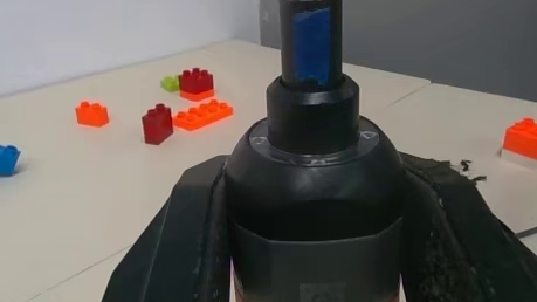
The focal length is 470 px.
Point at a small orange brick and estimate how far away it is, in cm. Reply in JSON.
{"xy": [532, 139], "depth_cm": 39.5}
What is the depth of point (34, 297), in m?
0.28
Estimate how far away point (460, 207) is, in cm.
7.1
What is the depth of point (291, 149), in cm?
7.7
